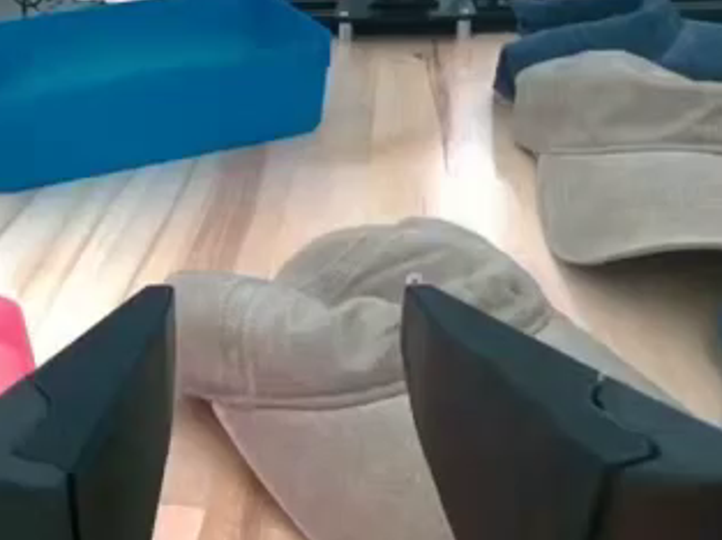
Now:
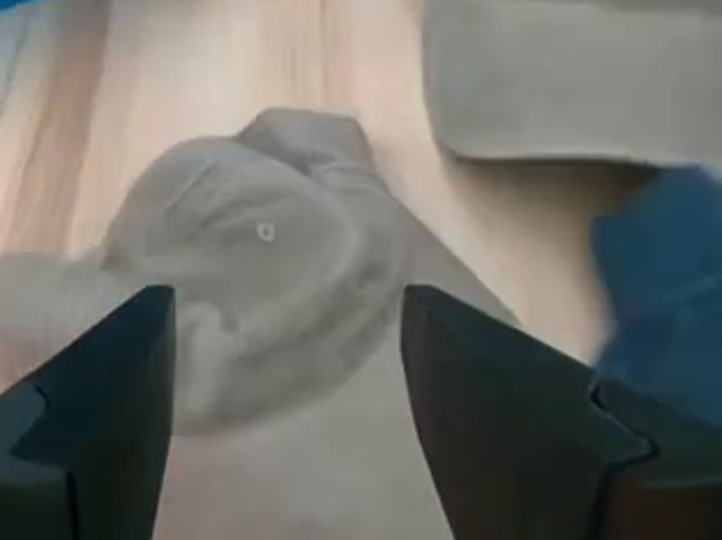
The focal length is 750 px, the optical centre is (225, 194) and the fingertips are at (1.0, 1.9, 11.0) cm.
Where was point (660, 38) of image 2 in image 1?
out of view
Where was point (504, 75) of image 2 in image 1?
[610, 201]
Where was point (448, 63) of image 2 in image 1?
[561, 202]
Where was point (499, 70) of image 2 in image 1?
[606, 198]
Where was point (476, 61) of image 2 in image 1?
[585, 195]
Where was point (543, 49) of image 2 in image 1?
[648, 178]
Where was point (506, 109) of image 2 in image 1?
[614, 223]
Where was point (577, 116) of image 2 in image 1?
[687, 217]
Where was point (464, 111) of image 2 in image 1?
[577, 228]
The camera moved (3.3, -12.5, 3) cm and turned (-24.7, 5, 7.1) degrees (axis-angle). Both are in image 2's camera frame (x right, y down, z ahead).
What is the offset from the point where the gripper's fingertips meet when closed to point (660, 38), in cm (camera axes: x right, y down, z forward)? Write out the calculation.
Match in image 1: out of view, so can't triangulate
Depth ≈ 30.0 cm
Right of the camera ≈ 17.6 cm
Down from the camera ≈ -6.3 cm
Offset = (right, down, depth) − fingertips = (17.6, -6.3, 30.0) − (1.0, 1.9, 11.0) = (16.6, -8.2, 19.0) cm
Between the fingers? no
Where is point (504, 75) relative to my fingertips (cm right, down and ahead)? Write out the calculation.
Match in image 1: (610, 201)
Lens distortion: small
Corrected for the turn = (610, 201) rotated by (24.7, -5, -7.1) degrees = (543, -184)
Shift in y = -184 − 75 = -259 px
Pixels from centre = -184 − 194 = -378 px
Depth = (focal length × move down − pixels from centre × move ahead) / shift = (750 × (-12.5) − (-378) × 3) / (-259) = (-9375 − (-1134)) / (-259) = -8241 / (-259) = 31.8 cm
Right of the camera = (x − centre x) × depth / focal length = (504 − 225) × 31.8 / 750 = 11.8 cm
Down from the camera = (y − centre y) × depth / focal length = (75 − 194) × 31.8 / 750 = -5.0 cm
Offset = (right, down, depth) − fingertips = (11.8, -5.0, 31.8) − (1.0, 1.9, 11.0) = (10.8, -6.9, 20.8) cm
Between the fingers? no
